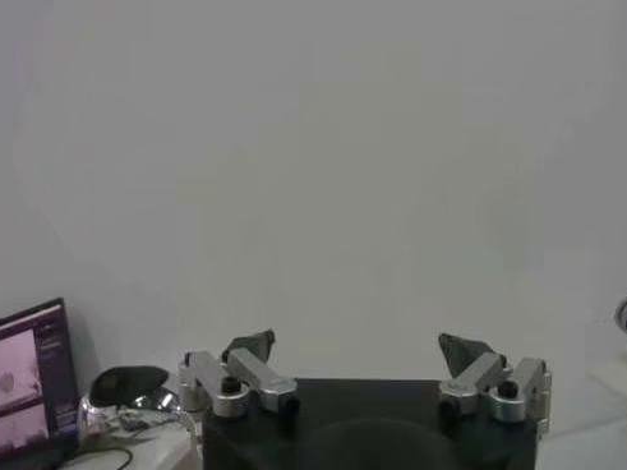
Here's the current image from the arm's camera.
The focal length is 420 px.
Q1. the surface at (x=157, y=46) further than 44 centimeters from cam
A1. Yes.

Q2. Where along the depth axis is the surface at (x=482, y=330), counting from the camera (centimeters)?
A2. 64.2 centimeters, roughly.

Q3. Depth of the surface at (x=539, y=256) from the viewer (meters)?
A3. Roughly 0.623 meters.

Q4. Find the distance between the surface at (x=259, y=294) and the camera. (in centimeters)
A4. The surface at (x=259, y=294) sits about 71.9 centimeters away.

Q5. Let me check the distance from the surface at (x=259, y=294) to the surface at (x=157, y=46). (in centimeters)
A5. Best guess: 45.9 centimeters.

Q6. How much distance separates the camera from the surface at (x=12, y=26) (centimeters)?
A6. I'd estimate 79.0 centimeters.

